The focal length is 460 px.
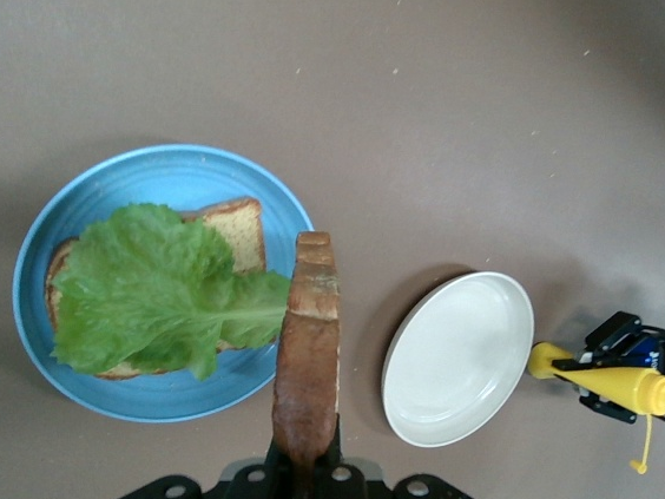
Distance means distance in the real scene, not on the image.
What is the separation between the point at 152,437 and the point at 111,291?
0.148 m

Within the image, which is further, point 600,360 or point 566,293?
point 566,293

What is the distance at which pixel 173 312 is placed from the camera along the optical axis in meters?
0.288

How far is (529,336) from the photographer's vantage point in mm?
513

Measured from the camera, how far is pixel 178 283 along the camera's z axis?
0.941 ft

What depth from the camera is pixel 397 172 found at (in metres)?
0.397

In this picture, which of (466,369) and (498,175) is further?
(466,369)

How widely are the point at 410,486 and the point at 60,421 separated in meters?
0.307

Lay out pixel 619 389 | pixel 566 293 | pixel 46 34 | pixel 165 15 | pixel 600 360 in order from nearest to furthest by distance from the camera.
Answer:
1. pixel 46 34
2. pixel 165 15
3. pixel 619 389
4. pixel 600 360
5. pixel 566 293

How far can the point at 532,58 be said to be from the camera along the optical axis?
432mm

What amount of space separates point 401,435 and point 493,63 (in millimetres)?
370

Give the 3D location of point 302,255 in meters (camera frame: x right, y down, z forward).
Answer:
(-0.011, 0.002, 0.167)

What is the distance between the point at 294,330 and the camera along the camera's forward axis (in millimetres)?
136

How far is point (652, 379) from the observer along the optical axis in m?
0.429

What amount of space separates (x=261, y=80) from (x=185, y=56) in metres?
0.052

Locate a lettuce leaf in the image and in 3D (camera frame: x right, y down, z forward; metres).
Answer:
[152,288], at (-0.111, 0.024, 0.282)

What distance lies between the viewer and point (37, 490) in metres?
0.324

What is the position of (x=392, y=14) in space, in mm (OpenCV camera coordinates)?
(46, -180, 355)
